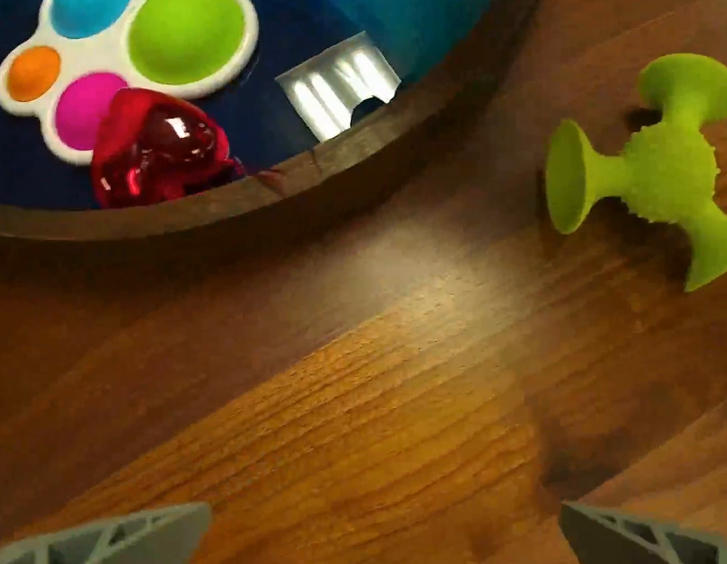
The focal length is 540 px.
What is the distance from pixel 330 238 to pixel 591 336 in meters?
0.14

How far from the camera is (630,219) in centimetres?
26.8

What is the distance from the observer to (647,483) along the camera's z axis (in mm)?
235

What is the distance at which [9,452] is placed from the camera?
24.8 cm

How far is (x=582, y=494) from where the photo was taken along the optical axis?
0.772 ft

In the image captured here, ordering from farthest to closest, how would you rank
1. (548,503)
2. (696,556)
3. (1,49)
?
(1,49), (548,503), (696,556)

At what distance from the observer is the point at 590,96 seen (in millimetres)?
285

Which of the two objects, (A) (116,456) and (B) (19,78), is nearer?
(A) (116,456)

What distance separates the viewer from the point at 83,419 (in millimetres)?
251

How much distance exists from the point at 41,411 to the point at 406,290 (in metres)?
0.19

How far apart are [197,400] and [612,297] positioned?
209 mm

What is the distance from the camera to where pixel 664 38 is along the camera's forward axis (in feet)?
0.96

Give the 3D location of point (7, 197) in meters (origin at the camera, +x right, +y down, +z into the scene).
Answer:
(-0.181, -0.047, 0.265)

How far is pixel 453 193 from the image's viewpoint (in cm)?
27.3

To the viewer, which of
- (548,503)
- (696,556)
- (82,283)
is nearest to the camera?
(696,556)

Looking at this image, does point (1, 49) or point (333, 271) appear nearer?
point (333, 271)

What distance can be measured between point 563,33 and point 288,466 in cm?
27.2

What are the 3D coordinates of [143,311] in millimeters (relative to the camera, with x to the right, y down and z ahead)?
(-109, 13, 264)

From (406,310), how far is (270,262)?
2.80 inches

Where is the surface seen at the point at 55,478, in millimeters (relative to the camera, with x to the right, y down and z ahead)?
(-153, 93, 244)

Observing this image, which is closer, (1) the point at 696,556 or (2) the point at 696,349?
(1) the point at 696,556

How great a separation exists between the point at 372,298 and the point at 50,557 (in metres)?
0.20

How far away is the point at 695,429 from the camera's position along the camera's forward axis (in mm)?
241
